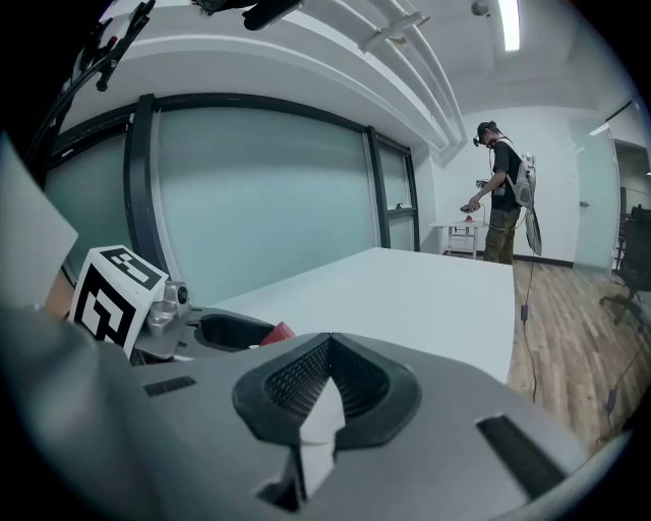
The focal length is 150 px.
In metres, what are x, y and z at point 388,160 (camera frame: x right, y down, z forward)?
(0.648, -1.069, 1.436)

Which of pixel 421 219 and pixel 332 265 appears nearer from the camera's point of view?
pixel 332 265

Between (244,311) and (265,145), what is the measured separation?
0.892m

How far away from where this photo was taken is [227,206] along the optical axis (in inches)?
26.87

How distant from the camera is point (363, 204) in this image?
1.290 meters

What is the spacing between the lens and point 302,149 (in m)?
0.878

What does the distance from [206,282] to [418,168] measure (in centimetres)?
236.9

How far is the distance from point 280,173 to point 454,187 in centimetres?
268.5

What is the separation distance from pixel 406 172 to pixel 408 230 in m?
0.758

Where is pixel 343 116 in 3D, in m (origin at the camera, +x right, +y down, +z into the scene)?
(0.118, -1.109, 0.940)

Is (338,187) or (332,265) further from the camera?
(338,187)

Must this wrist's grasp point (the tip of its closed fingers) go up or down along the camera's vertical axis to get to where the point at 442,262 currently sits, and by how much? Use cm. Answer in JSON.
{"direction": "up", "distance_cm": 4.3}

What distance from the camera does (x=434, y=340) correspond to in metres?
0.199

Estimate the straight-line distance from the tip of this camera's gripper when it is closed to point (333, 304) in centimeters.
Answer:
26.2

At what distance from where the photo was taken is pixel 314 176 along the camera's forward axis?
96.8 centimetres

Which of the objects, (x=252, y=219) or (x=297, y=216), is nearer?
(x=252, y=219)

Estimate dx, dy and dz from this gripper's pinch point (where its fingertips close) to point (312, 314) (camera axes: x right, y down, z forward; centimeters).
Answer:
(-2.8, 7.4, 22.9)

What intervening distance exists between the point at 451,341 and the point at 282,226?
0.903 m

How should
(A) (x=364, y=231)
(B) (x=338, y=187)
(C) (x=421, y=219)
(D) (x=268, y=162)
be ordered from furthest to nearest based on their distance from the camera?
(C) (x=421, y=219), (A) (x=364, y=231), (B) (x=338, y=187), (D) (x=268, y=162)

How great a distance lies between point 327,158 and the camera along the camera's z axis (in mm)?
1001

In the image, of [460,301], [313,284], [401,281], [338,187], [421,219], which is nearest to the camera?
[460,301]

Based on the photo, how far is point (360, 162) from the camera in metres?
1.203

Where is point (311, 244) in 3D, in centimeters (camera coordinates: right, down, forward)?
(-11.0, -9.7, 103.1)

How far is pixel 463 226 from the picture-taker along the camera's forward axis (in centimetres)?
112.4

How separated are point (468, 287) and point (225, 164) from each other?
1.087 meters

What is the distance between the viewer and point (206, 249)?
25.79 inches

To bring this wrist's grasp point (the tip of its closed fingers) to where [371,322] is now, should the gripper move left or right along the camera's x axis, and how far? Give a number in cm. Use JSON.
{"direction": "right", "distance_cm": 9.1}
